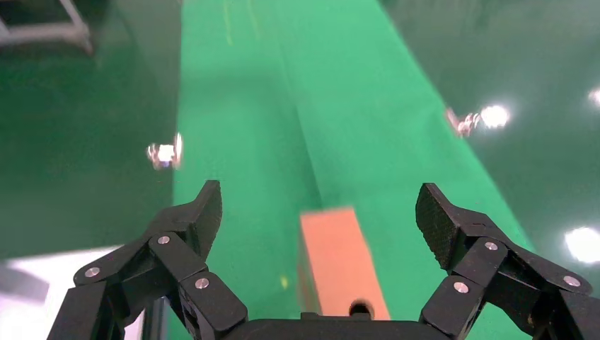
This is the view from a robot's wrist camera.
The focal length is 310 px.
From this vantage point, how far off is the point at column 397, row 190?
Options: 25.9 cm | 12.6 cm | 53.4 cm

53.4 cm

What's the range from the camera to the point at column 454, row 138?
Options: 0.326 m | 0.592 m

0.592 m

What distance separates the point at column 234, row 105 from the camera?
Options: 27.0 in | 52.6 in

27.0 in

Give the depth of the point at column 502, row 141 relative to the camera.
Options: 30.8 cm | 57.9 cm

57.9 cm

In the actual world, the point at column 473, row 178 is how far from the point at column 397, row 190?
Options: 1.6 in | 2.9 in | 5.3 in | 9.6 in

5.3 in

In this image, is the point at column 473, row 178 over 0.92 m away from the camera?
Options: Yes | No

No

